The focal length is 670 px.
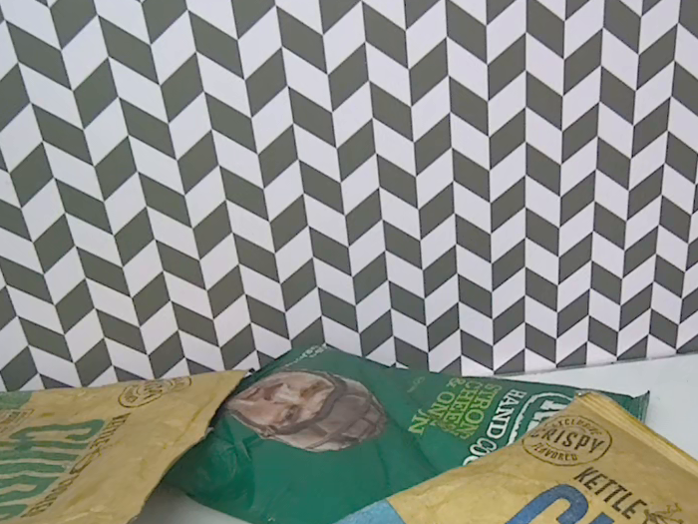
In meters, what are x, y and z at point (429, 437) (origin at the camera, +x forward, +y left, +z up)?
(0.380, -0.049, -0.097)

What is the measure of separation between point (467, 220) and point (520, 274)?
0.05 m

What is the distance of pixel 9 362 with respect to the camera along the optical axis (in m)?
0.46

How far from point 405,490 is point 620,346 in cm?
23.5

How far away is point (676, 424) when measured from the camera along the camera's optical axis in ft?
1.25

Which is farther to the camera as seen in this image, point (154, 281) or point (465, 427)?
point (154, 281)

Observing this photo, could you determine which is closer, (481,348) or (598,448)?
(598,448)

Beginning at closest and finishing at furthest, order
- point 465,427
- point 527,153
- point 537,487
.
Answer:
point 537,487 → point 465,427 → point 527,153

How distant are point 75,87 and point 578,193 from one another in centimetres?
30.5

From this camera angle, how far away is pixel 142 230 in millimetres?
443

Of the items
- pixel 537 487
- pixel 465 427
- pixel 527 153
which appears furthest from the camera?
pixel 527 153

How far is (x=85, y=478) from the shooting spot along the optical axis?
0.35 m

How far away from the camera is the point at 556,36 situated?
411mm

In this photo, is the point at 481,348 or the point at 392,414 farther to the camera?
the point at 481,348

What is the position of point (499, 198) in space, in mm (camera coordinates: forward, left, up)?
(437, -99, 36)

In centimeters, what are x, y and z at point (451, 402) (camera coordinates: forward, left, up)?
(41.0, -6.6, -8.4)

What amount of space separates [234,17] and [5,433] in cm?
26.3

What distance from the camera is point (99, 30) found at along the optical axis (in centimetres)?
41.3

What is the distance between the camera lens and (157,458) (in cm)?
35.2

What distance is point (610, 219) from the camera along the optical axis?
440 millimetres

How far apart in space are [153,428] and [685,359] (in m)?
0.36

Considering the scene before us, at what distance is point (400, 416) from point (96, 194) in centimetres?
22.1

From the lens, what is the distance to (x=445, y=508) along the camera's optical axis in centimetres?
29.1
